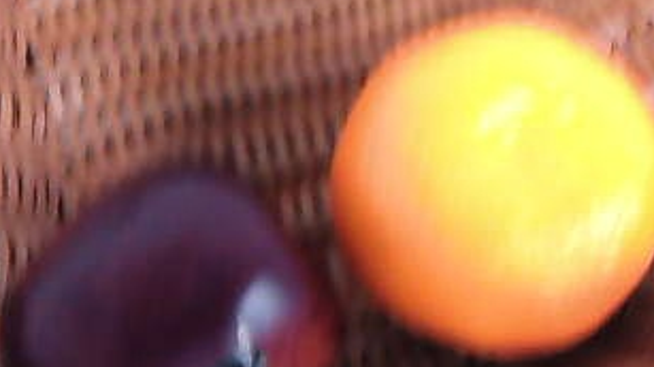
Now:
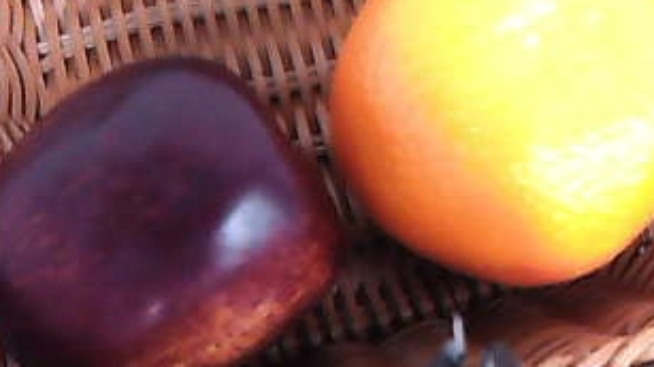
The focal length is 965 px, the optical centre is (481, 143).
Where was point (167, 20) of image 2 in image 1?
[178, 111]
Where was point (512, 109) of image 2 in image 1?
[495, 196]
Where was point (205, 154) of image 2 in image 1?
[215, 252]
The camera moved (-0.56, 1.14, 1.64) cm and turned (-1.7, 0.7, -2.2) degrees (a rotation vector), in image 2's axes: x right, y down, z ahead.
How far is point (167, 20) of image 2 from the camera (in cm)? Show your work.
Same point in image 1: (178, 111)
Lens distortion: small
Without the rotation = (178, 111) rotated by (1.7, -0.7, 2.2) degrees = (167, 70)
Parallax in y = 70 − 20 = 50 px
Pixels from centre = 70 − 143 = -73 px
Depth = (focal length × move down − pixels from centre × move ahead) / parallax = (965 × 1.14 − (-73) × 1.64) / 50 = (1100.1 − (-119.72)) / 50 = 1219.82 / 50 = 24.4 cm
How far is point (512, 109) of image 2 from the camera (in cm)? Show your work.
Same point in image 1: (495, 196)
Lens distortion: small
Without the rotation = (495, 196) rotated by (1.7, -0.7, 2.2) degrees = (482, 168)
Parallax in y = 168 − 109 = 59 px
Pixels from centre = 168 − 143 = 25 px
Depth = (focal length × move down − pixels from centre × move ahead) / parallax = (965 × 1.14 − 25 × 1.64) / 59 = (1100.1 − 41) / 59 = 1059.1 / 59 = 18.0 cm
